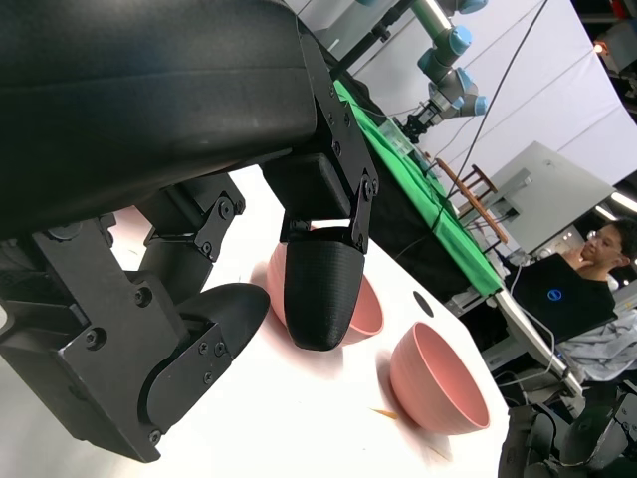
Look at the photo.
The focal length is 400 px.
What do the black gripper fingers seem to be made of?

They seem to be made of black plastic with metal screws.

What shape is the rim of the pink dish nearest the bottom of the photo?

Round

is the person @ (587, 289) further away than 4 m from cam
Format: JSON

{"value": false}

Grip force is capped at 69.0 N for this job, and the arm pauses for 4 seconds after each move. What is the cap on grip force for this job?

69.0 N

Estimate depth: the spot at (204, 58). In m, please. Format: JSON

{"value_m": 0.07}

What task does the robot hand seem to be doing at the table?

Handling bowls

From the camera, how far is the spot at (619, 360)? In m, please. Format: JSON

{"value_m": 1.83}

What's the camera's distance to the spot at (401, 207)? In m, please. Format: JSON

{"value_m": 1.06}

